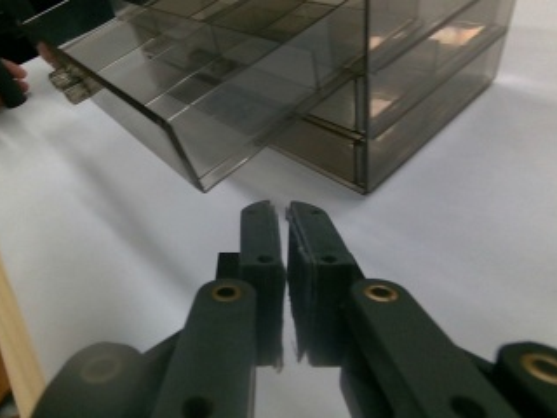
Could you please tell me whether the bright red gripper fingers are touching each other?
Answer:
The gripper fingers are black, not red, and there's a narrow gap between them.
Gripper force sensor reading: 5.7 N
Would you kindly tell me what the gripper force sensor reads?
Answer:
It reads 5.7 N.
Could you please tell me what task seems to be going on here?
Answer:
Possibly opening or closing a drawer
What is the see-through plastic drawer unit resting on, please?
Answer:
It's on a white surface.
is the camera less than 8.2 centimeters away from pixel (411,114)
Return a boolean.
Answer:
false
